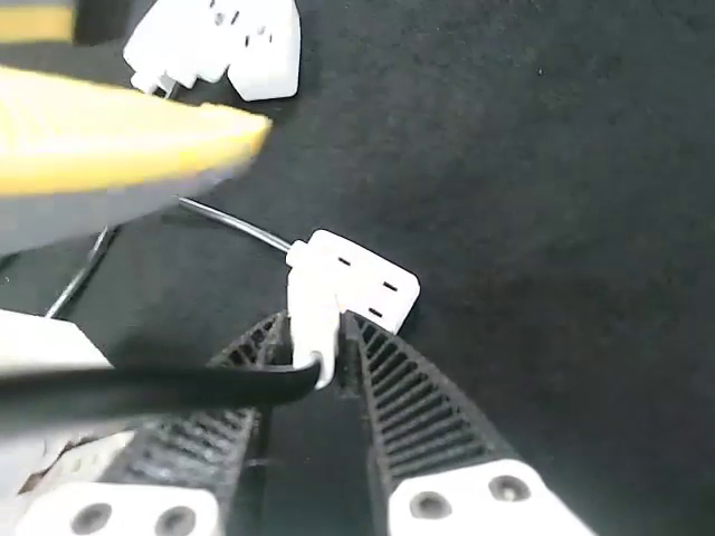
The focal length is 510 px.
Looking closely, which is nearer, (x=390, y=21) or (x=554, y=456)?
(x=554, y=456)

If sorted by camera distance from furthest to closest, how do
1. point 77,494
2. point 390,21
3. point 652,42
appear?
point 390,21 → point 652,42 → point 77,494

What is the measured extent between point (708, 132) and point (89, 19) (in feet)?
0.757

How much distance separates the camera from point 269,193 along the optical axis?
24.4 cm

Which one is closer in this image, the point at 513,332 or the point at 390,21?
the point at 513,332

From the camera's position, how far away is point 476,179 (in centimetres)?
22.6

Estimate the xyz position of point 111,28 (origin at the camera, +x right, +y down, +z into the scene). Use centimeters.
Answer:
(-6.1, -5.9, 13.0)

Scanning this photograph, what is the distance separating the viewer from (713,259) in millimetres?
200

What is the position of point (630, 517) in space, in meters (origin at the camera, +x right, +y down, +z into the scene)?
(0.101, 0.093, 0.184)

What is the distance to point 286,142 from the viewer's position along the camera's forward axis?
0.250 metres

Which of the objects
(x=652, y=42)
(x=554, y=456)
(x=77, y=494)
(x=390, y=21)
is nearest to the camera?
(x=77, y=494)

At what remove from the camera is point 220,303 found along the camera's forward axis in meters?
0.235

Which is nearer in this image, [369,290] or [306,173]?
[369,290]

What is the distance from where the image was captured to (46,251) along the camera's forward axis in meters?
0.261

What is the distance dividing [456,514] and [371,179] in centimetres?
18.0

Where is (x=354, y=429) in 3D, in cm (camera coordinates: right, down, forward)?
(0.1, 7.0, 21.0)

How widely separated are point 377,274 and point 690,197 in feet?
0.431

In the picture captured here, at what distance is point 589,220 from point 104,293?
0.225 metres

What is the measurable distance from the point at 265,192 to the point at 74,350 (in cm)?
10.6

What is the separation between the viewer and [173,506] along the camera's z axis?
0.072 m

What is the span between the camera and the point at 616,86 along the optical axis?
0.225 metres

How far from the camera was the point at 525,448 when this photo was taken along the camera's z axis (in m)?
0.196

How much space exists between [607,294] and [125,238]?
0.729 ft
